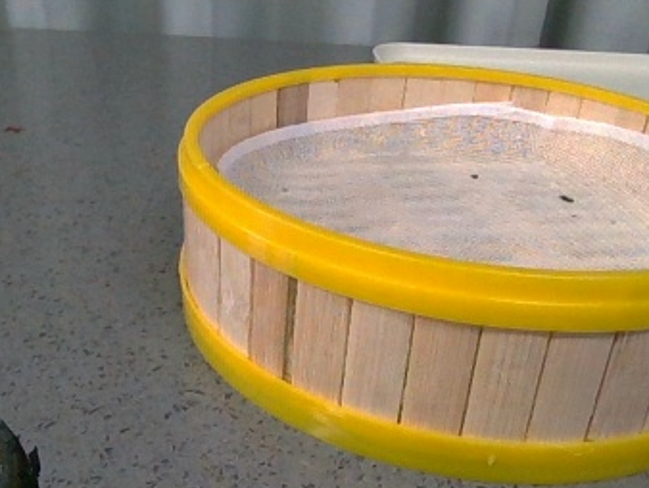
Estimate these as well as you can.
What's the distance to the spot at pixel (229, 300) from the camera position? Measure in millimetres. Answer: 234 millimetres or so.
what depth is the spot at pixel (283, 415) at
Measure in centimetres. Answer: Estimated at 23 centimetres.
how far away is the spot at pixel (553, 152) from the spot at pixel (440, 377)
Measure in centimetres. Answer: Around 20 centimetres, point to point.
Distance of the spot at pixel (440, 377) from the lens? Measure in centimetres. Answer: The camera is 20 centimetres from the spot at pixel (440, 377).
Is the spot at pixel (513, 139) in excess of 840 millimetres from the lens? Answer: No.
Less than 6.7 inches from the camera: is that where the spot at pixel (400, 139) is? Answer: No.
